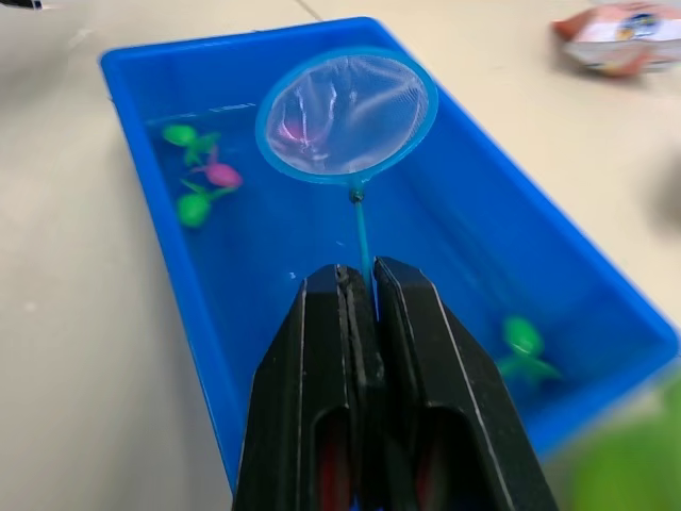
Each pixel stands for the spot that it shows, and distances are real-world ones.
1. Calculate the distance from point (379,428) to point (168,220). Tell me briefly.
Going straight from point (379,428) to point (168,220) covers 164 millimetres.
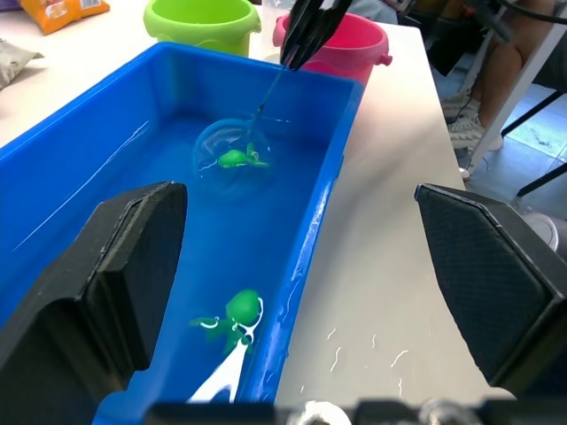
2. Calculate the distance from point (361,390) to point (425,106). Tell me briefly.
Going straight from point (361,390) to point (425,106) covers 364 millimetres.
